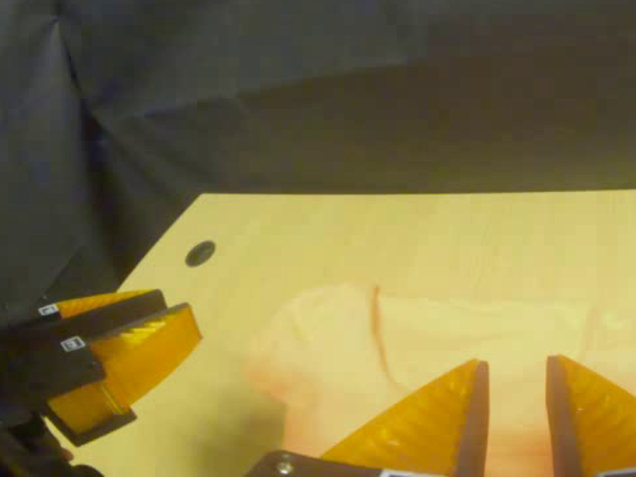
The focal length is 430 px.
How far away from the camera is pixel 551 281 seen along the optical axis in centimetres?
32.8

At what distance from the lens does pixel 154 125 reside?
76.1 centimetres

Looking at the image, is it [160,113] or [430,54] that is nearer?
[430,54]

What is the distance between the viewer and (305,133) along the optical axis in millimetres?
561

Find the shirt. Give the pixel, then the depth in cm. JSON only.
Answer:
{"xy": [409, 344], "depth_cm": 34.9}

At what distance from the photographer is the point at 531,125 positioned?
38.1cm

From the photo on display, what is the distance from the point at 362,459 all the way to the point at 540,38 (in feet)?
1.318

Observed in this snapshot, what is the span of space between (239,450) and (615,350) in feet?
1.084

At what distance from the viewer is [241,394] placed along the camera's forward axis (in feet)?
1.254

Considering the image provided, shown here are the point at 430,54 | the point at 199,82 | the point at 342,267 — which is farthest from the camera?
the point at 199,82

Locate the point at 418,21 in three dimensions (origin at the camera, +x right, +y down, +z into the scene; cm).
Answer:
(8.5, -25.0, 37.2)

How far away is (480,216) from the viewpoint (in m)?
0.438

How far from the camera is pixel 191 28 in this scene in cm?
55.8

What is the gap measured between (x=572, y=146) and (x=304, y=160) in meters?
0.364

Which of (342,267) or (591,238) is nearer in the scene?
(591,238)

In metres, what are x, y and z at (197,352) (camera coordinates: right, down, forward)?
(-0.148, 0.142, 0.453)

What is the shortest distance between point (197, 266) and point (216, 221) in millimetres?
112

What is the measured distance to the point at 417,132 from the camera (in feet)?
1.525
